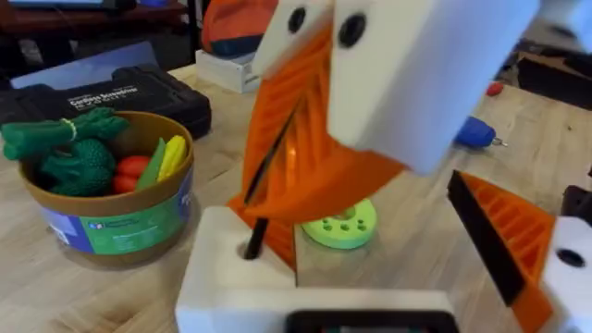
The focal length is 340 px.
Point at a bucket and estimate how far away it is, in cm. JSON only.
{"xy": [122, 228], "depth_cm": 27.6}
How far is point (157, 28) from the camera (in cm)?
339.9
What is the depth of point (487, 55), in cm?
9.7
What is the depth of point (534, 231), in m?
0.101
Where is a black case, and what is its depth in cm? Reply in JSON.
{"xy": [142, 89], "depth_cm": 47.7}
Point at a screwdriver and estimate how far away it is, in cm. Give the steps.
Pixel: (477, 137)
Endpoints: (479, 147), (487, 124)
Size in the image = sqrt((487 - 479)^2 + (147 - 124)^2) = 24 px
True size ≈ 3.9 cm
Distance = focal length * true size / size in the image = 340 * 3.9 / 24 = 55.2 cm
